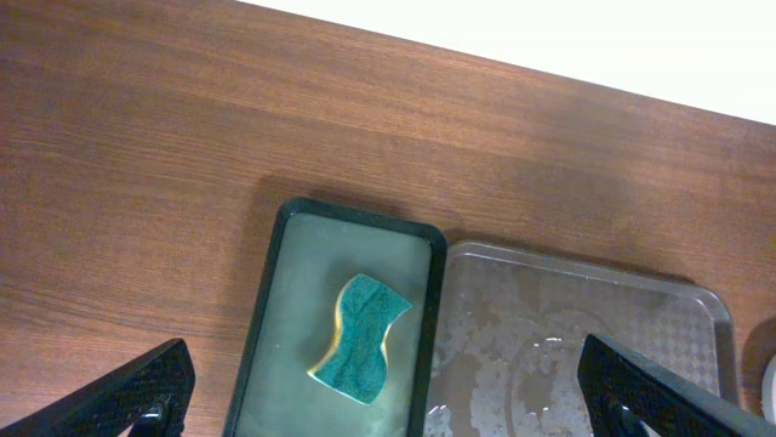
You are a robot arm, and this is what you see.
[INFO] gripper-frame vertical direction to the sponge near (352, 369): down
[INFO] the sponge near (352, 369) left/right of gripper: left
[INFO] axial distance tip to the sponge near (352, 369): 0.21 metres
